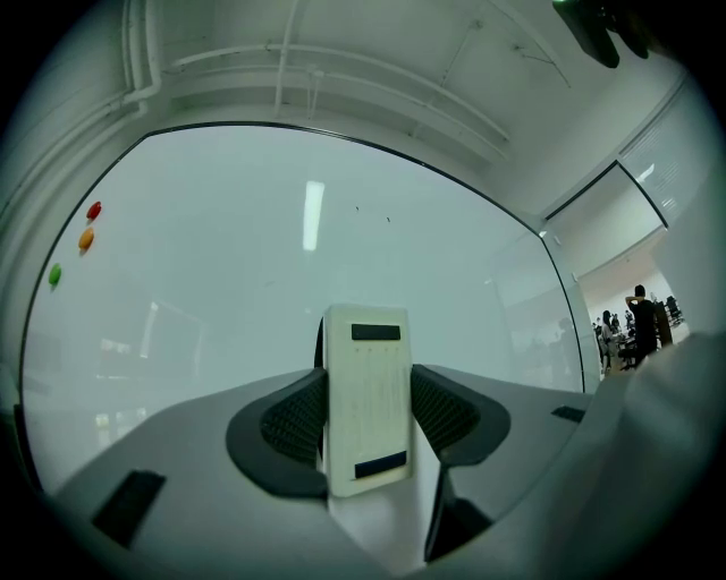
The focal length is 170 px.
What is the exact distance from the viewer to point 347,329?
9.6 centimetres

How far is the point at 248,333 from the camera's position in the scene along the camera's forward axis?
0.112m

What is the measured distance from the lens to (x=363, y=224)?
18.7 cm

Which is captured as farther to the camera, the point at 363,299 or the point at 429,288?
the point at 429,288

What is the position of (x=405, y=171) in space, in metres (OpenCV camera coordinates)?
(0.074, -0.215, 0.273)

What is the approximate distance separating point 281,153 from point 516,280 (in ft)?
1.475

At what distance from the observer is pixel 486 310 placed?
0.198 metres

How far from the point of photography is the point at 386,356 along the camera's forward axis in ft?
0.314

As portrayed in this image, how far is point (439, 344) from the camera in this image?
157 millimetres

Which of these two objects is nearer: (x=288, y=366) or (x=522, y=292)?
(x=288, y=366)

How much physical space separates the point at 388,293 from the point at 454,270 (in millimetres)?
107

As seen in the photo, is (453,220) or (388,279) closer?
(388,279)

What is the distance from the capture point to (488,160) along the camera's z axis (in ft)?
4.806

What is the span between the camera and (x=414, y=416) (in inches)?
3.39

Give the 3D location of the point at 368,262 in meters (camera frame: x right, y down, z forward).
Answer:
(0.003, -0.027, 0.169)

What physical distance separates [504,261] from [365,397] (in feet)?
1.092

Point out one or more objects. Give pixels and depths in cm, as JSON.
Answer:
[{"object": "whiteboard", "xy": [227, 296], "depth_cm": 11.5}, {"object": "eraser", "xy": [366, 397], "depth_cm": 8.6}]

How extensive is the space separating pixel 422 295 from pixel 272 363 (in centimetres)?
15.0
